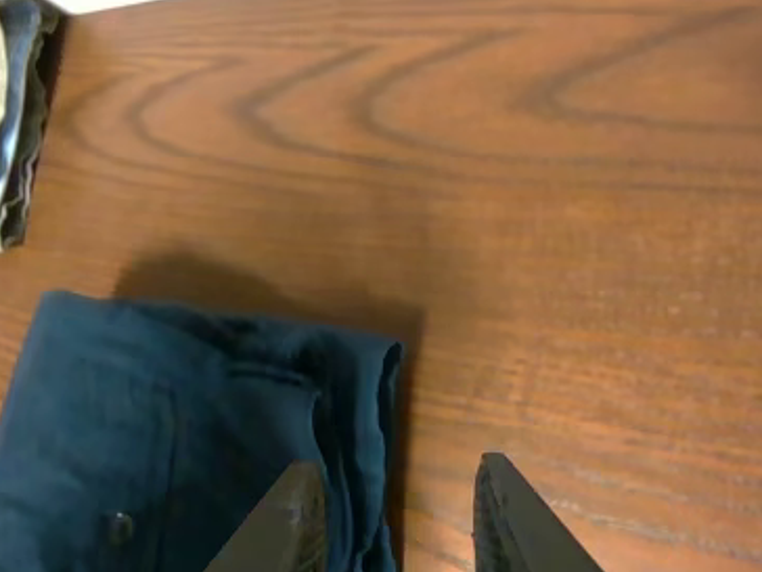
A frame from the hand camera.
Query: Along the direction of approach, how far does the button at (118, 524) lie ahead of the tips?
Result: 6.4 in along the approach axis.
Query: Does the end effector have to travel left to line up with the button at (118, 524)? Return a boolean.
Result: True
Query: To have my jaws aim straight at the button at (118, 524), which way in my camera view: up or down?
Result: Down, in the image.
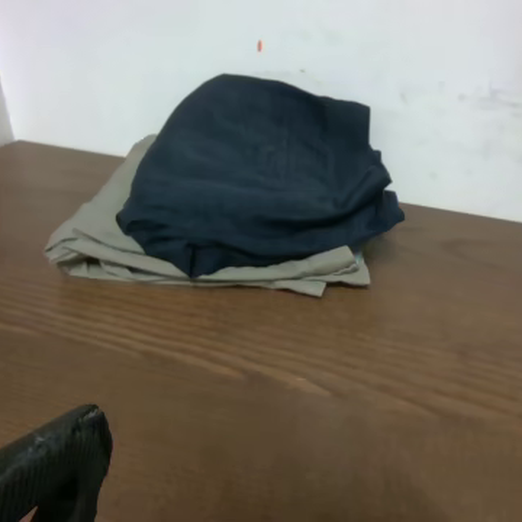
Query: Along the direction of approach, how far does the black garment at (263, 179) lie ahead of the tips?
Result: 14.2 in along the approach axis.
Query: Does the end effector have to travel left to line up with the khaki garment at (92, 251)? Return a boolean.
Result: True
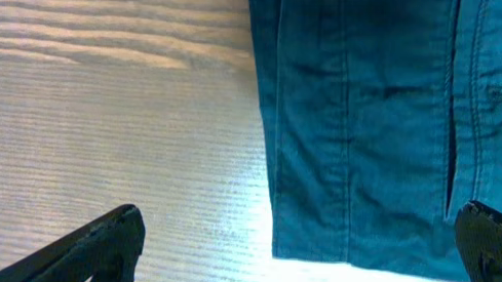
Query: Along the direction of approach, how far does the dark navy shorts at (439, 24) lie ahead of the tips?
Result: 5.2 in along the approach axis.
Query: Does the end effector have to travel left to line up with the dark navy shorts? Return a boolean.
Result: False
